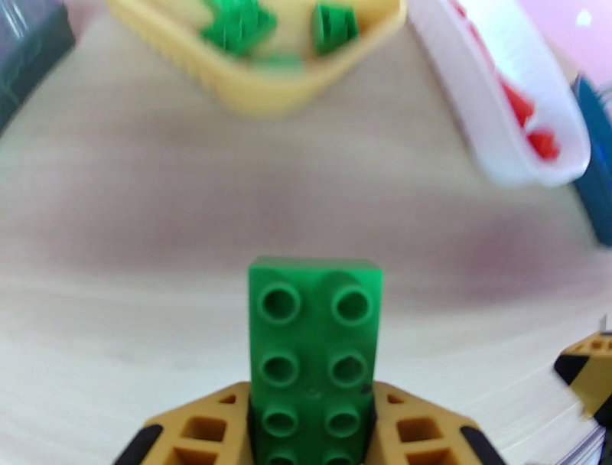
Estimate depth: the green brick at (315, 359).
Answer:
7.5 centimetres.
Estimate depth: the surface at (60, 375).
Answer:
15.2 centimetres.
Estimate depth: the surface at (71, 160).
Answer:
17.1 centimetres.
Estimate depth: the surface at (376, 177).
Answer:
22.3 centimetres.
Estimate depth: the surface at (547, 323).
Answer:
25.8 centimetres.
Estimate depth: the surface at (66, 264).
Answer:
16.4 centimetres.
